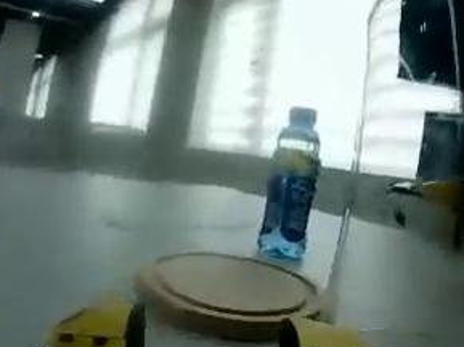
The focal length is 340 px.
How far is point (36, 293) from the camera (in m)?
0.242
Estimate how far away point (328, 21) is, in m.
1.648
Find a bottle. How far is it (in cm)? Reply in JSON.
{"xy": [297, 156], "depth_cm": 45.8}
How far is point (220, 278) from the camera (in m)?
0.311
